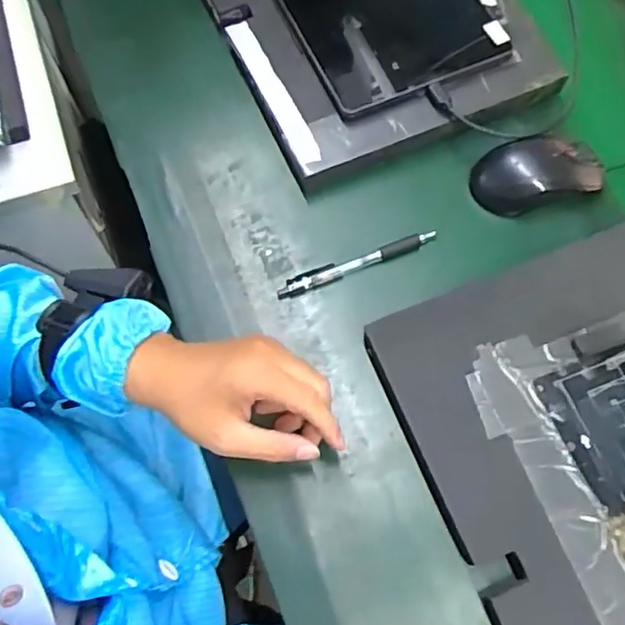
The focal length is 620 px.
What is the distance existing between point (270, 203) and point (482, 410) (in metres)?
0.245

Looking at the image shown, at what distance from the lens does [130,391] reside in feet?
1.419

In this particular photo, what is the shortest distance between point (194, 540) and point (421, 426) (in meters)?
0.221

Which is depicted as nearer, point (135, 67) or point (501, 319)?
point (501, 319)

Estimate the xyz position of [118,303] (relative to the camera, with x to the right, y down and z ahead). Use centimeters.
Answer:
(-14.4, -0.7, 46.0)

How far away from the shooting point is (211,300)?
51.1 centimetres

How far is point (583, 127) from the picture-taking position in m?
0.562

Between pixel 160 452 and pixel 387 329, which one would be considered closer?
pixel 387 329

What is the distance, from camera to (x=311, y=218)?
531 millimetres

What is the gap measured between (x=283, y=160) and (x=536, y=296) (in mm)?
246

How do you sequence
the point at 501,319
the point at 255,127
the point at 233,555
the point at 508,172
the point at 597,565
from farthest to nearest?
1. the point at 233,555
2. the point at 255,127
3. the point at 508,172
4. the point at 501,319
5. the point at 597,565

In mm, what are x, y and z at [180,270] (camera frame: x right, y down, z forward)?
(-111, -35, 521)

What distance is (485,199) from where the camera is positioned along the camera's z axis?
539 mm

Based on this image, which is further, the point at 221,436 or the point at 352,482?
the point at 352,482

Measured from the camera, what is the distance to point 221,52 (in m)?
0.591

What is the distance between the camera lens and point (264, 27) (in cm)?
57.3

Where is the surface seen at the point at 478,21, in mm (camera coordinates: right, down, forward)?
(151, -264, 563)

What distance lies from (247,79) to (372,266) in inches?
8.39

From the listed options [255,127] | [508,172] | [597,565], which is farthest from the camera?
[255,127]

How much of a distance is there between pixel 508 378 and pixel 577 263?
111 millimetres

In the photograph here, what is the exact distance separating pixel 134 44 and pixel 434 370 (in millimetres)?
435

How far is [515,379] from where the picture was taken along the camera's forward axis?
1.482 feet

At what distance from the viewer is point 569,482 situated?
0.426 m
